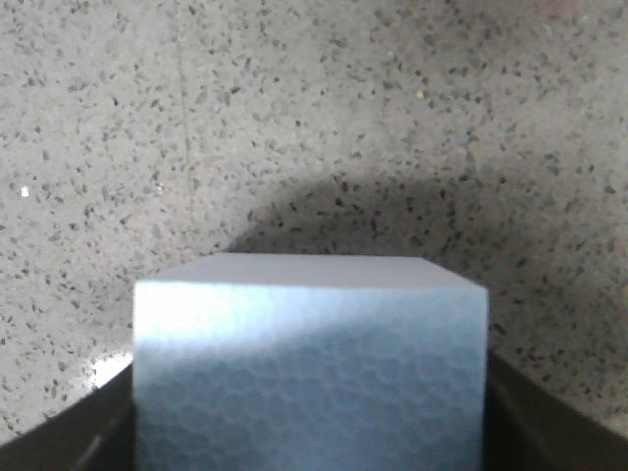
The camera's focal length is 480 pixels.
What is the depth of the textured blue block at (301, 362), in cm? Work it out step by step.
Real size ≈ 5.7 cm
Endpoints: (134, 362), (485, 362)
Size in the image = 485 − 134 = 351 px
Distance = focal length × real size ÷ size in the image = 480 × 5.7 ÷ 351 = 7.8 cm
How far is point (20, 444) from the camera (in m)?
0.07
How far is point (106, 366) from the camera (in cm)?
14.5
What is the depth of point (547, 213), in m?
0.14
